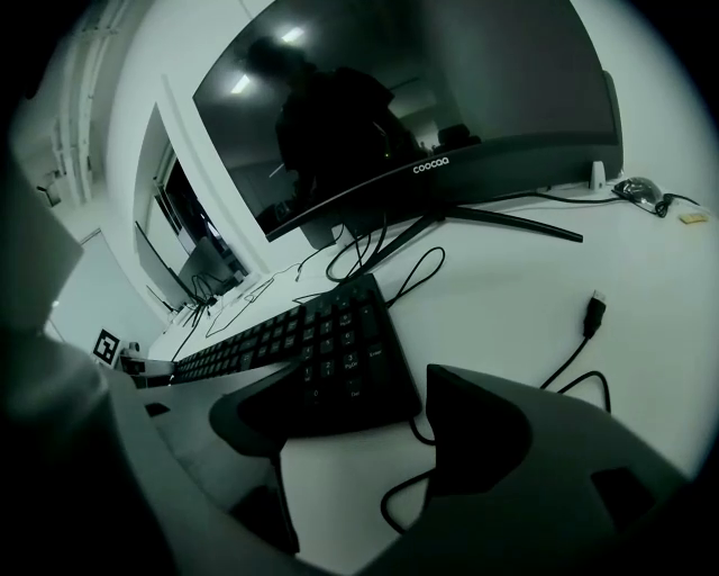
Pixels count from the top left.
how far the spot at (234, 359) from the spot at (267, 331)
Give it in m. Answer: I'd say 0.051 meters.
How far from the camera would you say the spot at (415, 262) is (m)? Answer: 0.227 meters from the camera.
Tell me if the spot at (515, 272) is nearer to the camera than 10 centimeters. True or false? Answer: false
